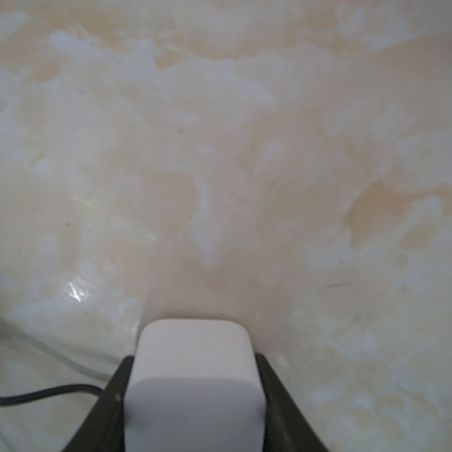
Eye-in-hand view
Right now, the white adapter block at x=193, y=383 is 0.029 meters from the gripper tips.
